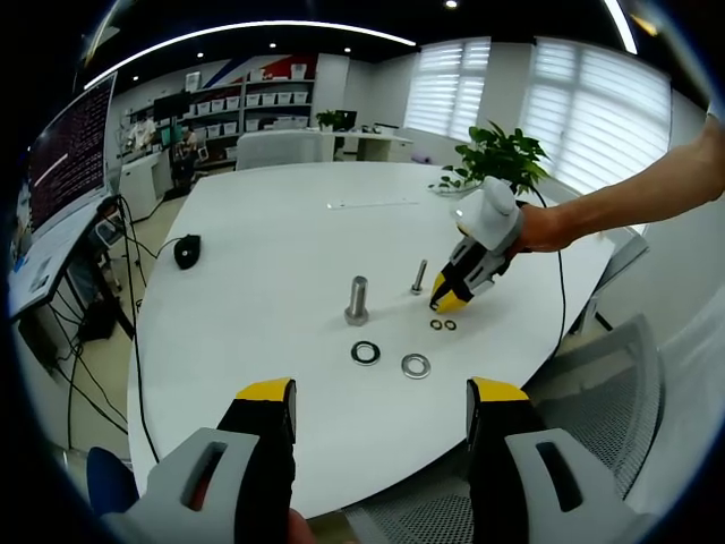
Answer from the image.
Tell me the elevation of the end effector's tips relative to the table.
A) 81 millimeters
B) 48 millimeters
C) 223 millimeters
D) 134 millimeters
D)
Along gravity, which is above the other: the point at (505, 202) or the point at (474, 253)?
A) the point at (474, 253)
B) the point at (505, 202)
B)
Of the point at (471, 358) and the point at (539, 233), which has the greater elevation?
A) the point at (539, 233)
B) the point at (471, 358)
A)
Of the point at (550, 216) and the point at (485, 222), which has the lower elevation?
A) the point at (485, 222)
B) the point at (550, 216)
A)
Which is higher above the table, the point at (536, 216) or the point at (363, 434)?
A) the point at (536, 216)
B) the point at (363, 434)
A)
